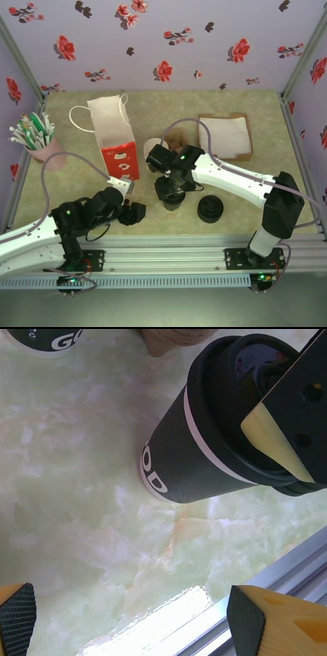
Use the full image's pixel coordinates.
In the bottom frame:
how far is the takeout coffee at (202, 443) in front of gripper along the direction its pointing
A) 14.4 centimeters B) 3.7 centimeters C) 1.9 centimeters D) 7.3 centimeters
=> D
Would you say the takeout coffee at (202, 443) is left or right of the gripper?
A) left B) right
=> B
